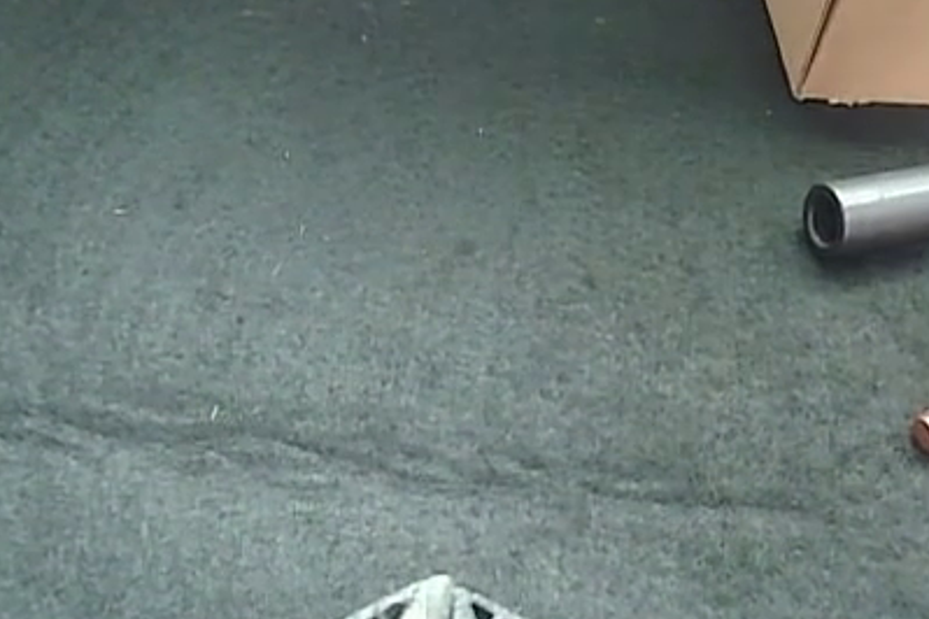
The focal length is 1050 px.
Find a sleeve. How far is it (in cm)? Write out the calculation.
Position in the image: (883, 212)
Edges: (878, 172), (890, 250)
Size in the image = sqrt((890 - 878)^2 + (250 - 172)^2) = 79 px
Actual size ≈ 1.8 cm
Distance from the camera = focal length * actual size / size in the image = 1050 * 1.8 / 79 = 23.9 cm
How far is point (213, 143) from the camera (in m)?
0.23
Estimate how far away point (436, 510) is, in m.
0.20
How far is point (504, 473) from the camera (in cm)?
20.3
